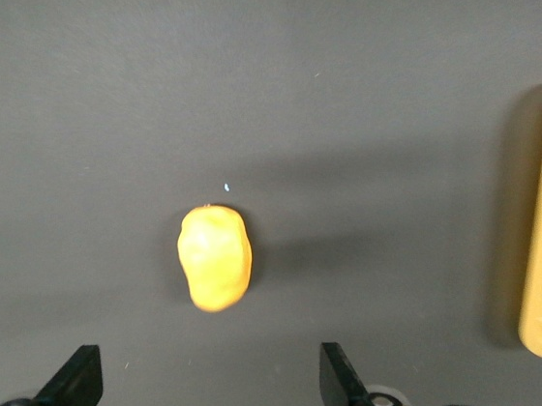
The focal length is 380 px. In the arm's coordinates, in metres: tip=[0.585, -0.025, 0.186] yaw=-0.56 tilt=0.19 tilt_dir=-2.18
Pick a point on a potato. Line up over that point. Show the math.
Potato: at (213, 259)
Spot straight below the gripper: (224, 254)
Error right in the image ~ -0.009 m
Error up in the image ~ -0.003 m
Image right, in the arm's axes = (cos(yaw), sin(yaw)) = (cos(-0.56), sin(-0.56)) = (0.847, -0.531)
Image up, in the arm's axes = (-sin(yaw), cos(yaw)) = (0.531, 0.847)
Move = error right * image right + error up * image up = -0.009 * (0.847, -0.531) + (-0.003) * (0.531, 0.847) = (-0.009, 0.002) m
New position = tip + move = (0.585, -0.025) + (-0.009, 0.002) = (0.576, -0.023) m
Length of the move = sqrt((-0.009)**2 + 0.002**2) = 0.009 m
Already lined up (within 0.02 m)? 0.009 < 0.02, so yes
